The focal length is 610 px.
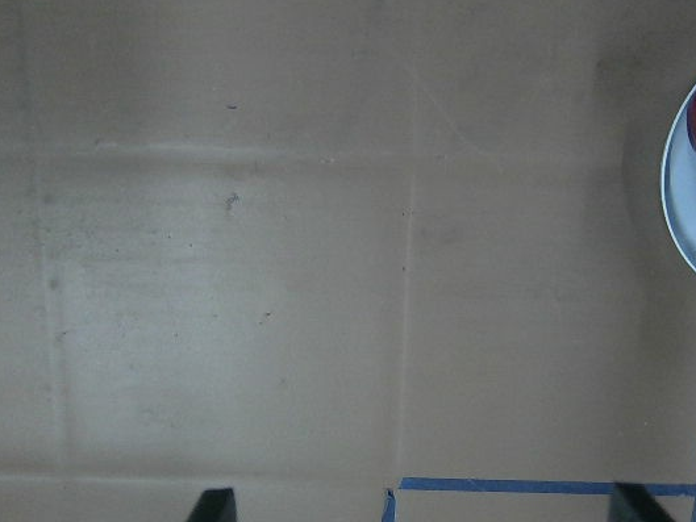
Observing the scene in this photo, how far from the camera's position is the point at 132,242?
0.427m

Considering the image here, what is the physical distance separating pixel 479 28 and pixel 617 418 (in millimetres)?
291

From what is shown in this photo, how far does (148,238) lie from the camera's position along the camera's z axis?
426mm

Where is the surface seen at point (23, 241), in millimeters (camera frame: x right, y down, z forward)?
(-223, -13, 430)

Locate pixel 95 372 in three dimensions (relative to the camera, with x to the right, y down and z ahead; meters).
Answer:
(-0.181, 0.080, 0.445)

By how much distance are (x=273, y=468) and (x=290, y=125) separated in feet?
0.815

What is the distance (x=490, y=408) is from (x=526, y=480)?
2.57 inches

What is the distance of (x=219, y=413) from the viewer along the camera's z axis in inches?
17.59

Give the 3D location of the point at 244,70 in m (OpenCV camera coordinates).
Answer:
(-0.067, -0.124, 0.404)

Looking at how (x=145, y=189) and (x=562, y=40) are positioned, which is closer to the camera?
(x=562, y=40)

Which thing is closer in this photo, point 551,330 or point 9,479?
point 551,330

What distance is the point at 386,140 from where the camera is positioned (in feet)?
1.340

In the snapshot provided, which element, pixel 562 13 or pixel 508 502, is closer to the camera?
pixel 562 13

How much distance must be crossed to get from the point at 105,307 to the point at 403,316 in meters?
0.209

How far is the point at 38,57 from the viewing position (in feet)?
1.337

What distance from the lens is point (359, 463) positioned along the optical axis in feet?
1.475

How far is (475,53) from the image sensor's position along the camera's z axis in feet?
1.300

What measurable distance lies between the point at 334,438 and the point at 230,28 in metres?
0.291

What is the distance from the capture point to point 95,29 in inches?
15.88

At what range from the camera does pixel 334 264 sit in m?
0.424

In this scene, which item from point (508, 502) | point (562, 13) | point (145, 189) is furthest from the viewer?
point (508, 502)

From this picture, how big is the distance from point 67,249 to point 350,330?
0.665 ft

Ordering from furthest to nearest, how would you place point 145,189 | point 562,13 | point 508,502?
point 508,502 > point 145,189 > point 562,13
